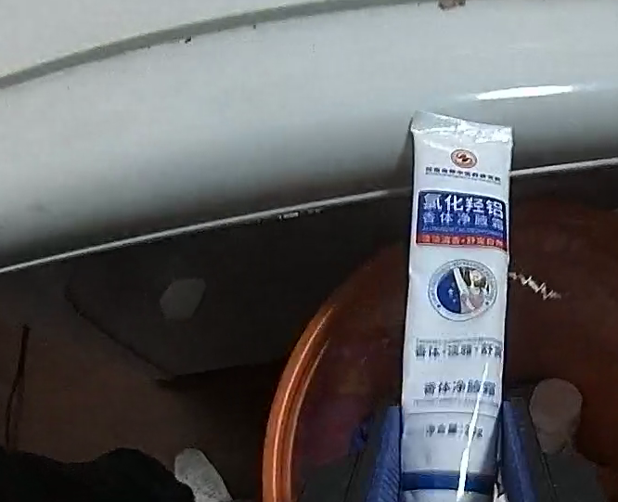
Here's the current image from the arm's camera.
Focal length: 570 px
**Question:** Give the 3D distance separating point (53, 422) and point (1, 100). (in cm) Tell me briefly.
**Answer:** Looks like 40.4 centimeters.

**Question:** How far are point (175, 15) and point (38, 355) from each other? (in cm) Tell me briefly.
**Answer:** Just about 44.7 centimeters.

**Question:** If I'm looking through this camera, how far away is point (190, 401)? (in cm) Tell me briefly.
**Answer:** About 49.9 centimeters from the camera.

**Question:** Check: point (53, 422) nearer than 27 centimeters to camera? Write 1 for yes and 0 for no.
**Answer:** 0

